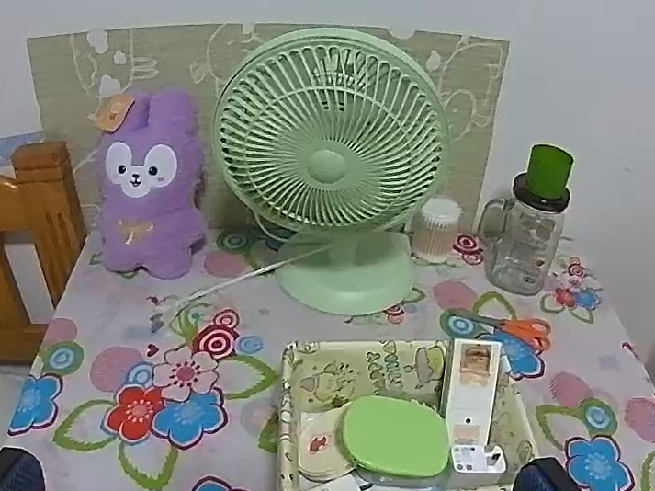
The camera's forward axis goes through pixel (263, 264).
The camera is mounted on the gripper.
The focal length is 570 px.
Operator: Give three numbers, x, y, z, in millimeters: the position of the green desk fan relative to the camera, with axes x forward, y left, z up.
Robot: 456, -48, 136
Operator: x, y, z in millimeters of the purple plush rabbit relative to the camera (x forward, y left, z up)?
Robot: 634, 141, 151
